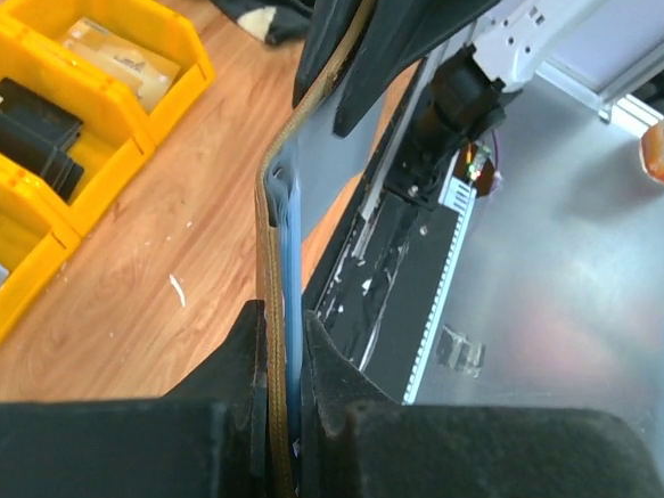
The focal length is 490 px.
Let me know whether the spot at pixel <476, 223> is farther from the camera than 100 centimetres. Nope.
am i right that the spot at pixel <425, 253> is further from camera than the spot at pixel <37, 266> Yep.
If you measured from the camera, would the spot at pixel <489, 57> or the spot at pixel <341, 16> be closer? Tell me briefly. The spot at pixel <341, 16>, it seems.
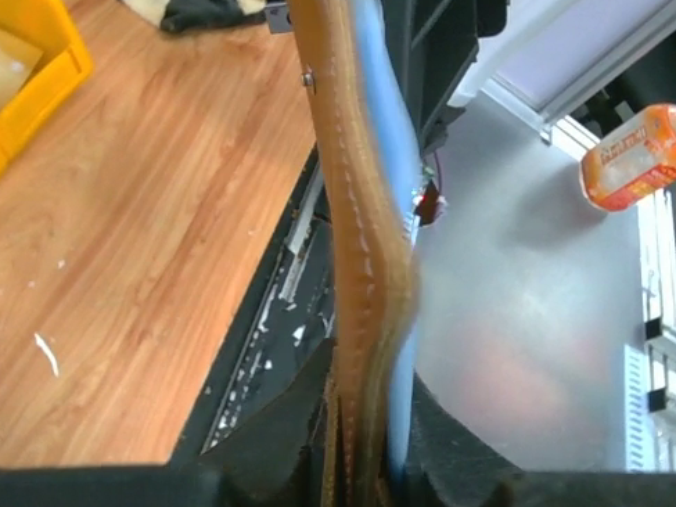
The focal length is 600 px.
Let me know whether the spot at pixel <628, 25> is farther from the camera than 42 centimetres. Yep.
am i right that the spot at pixel <442, 49> is further from camera than the spot at pixel <625, 46> Nope.
If you measured from the camera, would the spot at pixel <416, 477> or the spot at pixel <292, 157> be closer? Tell me briefly. The spot at pixel <416, 477>, it seems.
